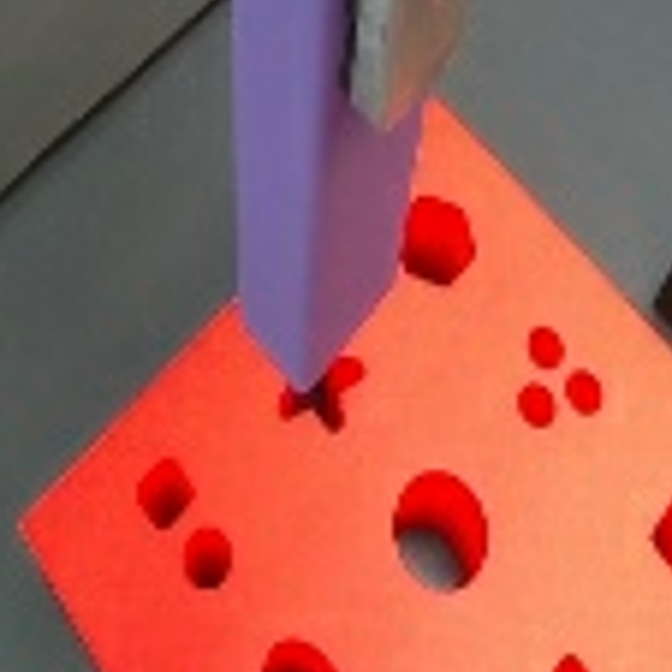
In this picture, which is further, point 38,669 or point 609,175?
point 609,175

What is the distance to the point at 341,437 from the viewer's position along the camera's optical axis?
37.0cm

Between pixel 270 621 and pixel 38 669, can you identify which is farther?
pixel 38 669

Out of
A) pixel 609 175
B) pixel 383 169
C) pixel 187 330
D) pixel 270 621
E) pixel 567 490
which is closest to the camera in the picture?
pixel 383 169

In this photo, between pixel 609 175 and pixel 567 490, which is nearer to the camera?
pixel 567 490

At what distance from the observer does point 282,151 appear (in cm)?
15.8

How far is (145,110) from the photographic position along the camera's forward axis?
0.48m

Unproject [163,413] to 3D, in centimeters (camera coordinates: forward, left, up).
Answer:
(36.8, 6.8, -2.2)

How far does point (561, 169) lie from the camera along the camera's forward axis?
1.568ft

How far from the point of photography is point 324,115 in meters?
0.15

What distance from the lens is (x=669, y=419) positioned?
0.38 meters

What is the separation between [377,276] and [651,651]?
7.96 inches

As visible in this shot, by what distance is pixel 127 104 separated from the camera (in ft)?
1.57

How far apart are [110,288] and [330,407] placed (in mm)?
121

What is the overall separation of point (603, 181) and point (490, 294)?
0.387ft

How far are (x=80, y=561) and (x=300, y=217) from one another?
8.50 inches

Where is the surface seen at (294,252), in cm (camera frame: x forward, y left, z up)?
(17.4, 0.8, 1.2)

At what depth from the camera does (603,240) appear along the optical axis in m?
0.47

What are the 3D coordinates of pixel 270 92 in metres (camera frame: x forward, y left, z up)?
(0.152, 0.011, 0.030)

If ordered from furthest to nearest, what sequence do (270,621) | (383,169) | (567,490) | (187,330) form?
(187,330) → (567,490) → (270,621) → (383,169)

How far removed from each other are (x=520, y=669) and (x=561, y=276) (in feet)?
0.41

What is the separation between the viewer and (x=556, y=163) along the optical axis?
47.9 centimetres

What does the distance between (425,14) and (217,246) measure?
327mm
